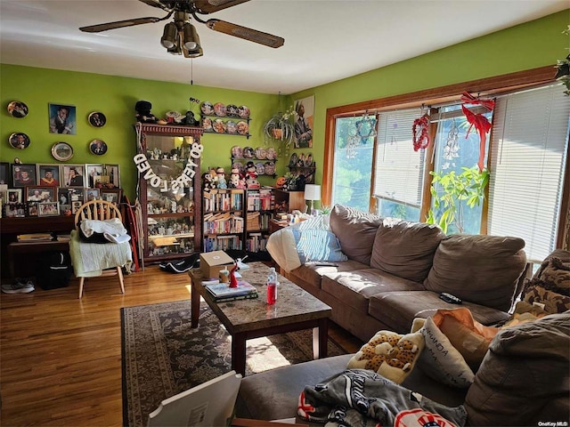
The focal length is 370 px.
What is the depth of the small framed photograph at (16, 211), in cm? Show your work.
Edges: (4, 210), (25, 210)
Physical size ≈ 22.2 cm
Size in the image = 25 − 4 = 21 px
Depth = focal length × physical size / size in the image = 370 × 22.2 / 21 = 391.1 cm
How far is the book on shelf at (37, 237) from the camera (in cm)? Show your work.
Edges: (16, 238), (53, 236)
Physical size ≈ 39.2 cm
Size in the image = √((53 − 16)² + (238 − 236)²) = 37 px
Depth = focal length × physical size / size in the image = 370 × 39.2 / 37 = 392.0 cm
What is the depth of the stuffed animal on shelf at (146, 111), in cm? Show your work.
Edges: (136, 119), (158, 119)
Physical size ≈ 26.5 cm
Size in the image = 158 − 136 = 22 px
Depth = focal length × physical size / size in the image = 370 × 26.5 / 22 = 445.7 cm
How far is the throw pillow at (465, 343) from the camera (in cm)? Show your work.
Edges: (432, 316), (487, 351)
Physical size ≈ 28.6 cm
Size in the image = √((487 − 432)² + (351 − 316)²) = 65 px
Depth = focal length × physical size / size in the image = 370 × 28.6 / 65 = 162.8 cm
